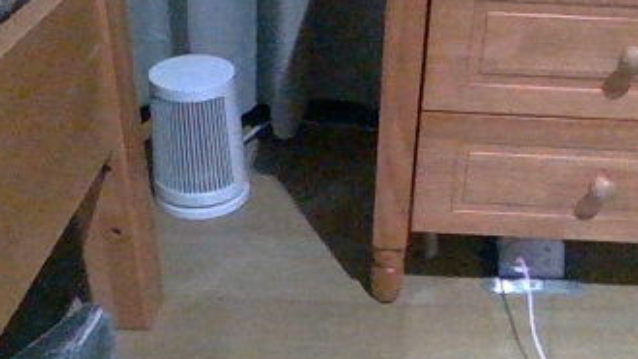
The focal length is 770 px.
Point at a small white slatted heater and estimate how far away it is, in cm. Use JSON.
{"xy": [202, 184], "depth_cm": 99.5}
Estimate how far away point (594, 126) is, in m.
0.762
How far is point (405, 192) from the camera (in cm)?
82.1
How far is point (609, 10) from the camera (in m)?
0.697
